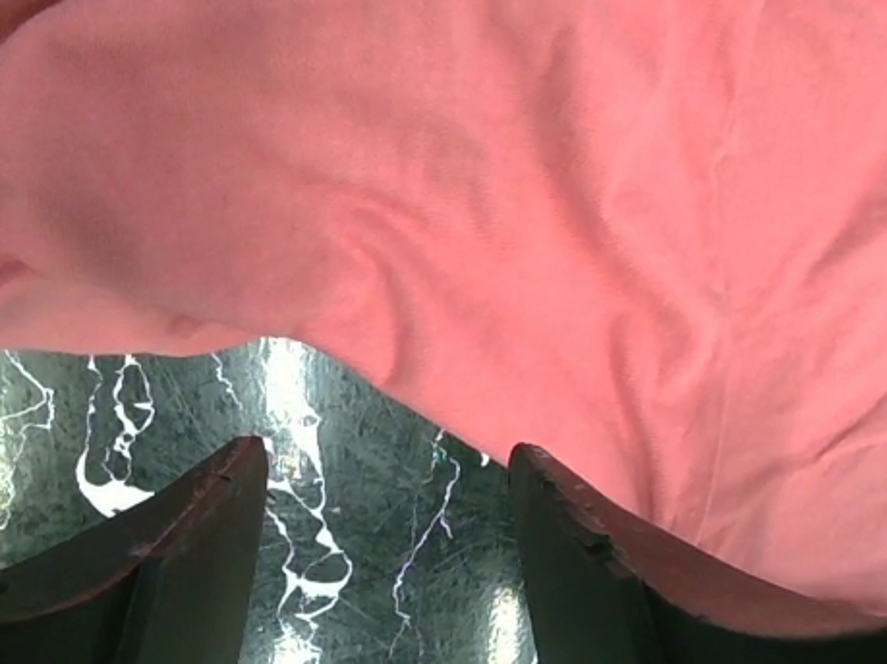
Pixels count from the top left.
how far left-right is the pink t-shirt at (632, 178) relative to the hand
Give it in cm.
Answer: 7.8 centimeters to the right
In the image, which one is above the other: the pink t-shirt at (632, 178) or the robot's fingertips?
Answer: The pink t-shirt at (632, 178)
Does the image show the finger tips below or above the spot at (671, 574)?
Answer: Above
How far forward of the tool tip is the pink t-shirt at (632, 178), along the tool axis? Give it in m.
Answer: Approximately 0.123 meters
